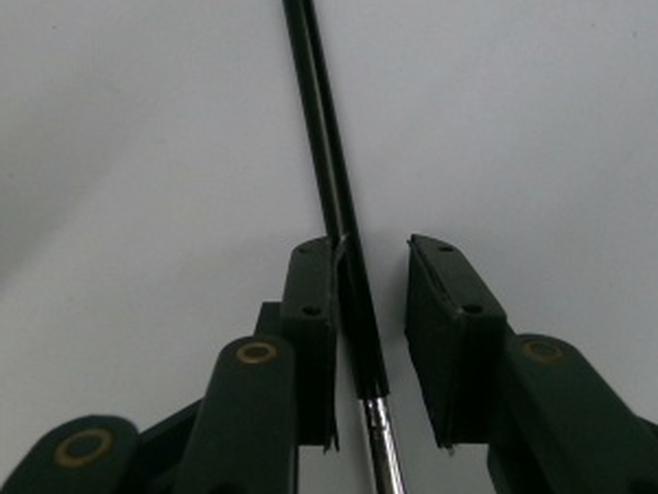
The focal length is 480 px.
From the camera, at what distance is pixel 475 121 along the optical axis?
0.112 m

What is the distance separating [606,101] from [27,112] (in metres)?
0.138

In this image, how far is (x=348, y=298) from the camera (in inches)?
4.06

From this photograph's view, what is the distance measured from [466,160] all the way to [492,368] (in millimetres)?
57

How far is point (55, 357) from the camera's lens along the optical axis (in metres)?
0.109

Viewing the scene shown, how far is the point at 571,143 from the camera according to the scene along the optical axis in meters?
0.112

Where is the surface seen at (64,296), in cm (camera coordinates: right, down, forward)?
(-6.2, 1.2, 11.0)

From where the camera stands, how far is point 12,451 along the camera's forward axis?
108 millimetres

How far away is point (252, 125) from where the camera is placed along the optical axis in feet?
0.369

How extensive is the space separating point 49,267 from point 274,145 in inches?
2.38

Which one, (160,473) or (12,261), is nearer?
(160,473)

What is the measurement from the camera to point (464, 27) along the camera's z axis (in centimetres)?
11.4

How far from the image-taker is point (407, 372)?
108mm

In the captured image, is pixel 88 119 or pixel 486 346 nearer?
pixel 486 346

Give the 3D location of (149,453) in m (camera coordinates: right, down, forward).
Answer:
(-0.023, 0.027, 0.060)

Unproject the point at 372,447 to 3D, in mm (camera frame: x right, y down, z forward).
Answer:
(10, 44, 104)

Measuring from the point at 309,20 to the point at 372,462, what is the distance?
0.337 ft

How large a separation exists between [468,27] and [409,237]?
53 mm

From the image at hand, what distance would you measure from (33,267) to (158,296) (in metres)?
0.031

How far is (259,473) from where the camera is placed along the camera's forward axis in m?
0.049
